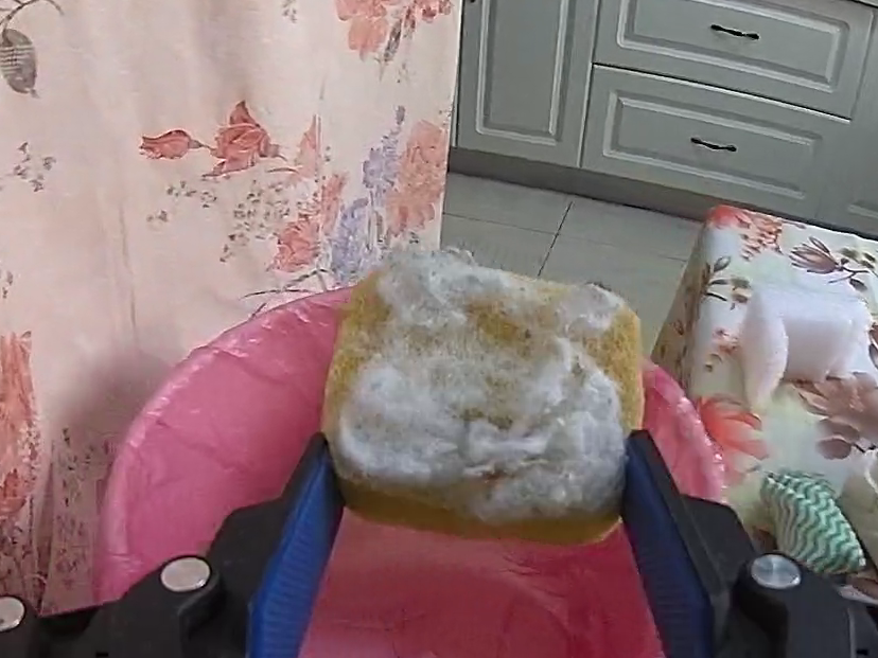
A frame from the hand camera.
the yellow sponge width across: 5.8 cm
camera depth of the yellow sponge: 12.2 cm
